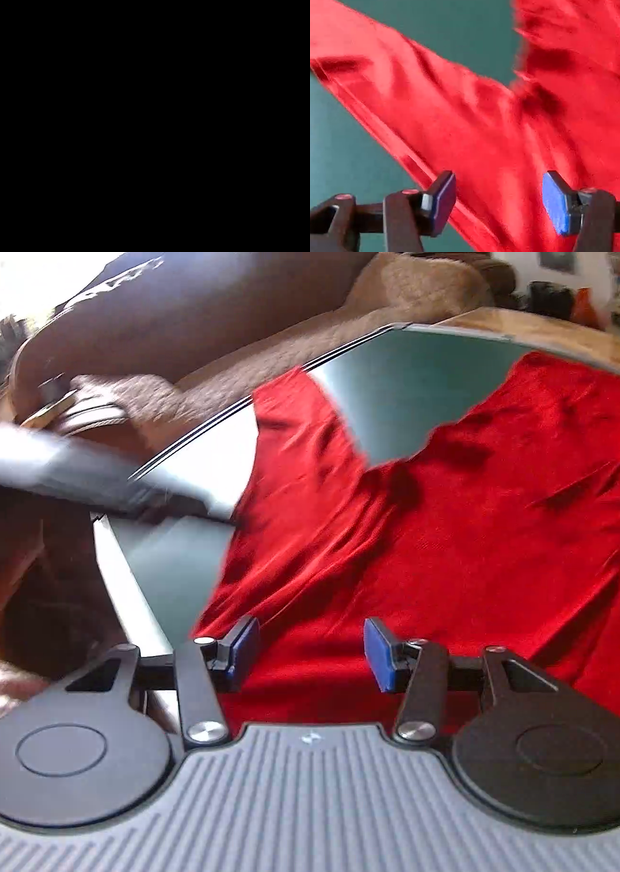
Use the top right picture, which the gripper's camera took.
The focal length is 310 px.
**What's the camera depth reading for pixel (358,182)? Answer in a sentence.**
Pixel (358,182) has a depth from the camera of 20.7 cm.

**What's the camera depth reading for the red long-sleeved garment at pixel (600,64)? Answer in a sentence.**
The red long-sleeved garment at pixel (600,64) has a depth from the camera of 30.0 cm.

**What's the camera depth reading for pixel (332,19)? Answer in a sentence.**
Pixel (332,19) has a depth from the camera of 30.2 cm.

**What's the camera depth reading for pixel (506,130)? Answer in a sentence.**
Pixel (506,130) has a depth from the camera of 23.8 cm.

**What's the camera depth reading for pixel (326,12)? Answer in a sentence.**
Pixel (326,12) has a depth from the camera of 30.9 cm.

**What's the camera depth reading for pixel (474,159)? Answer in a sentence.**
Pixel (474,159) has a depth from the camera of 22.2 cm.

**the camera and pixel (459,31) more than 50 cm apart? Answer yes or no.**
No.

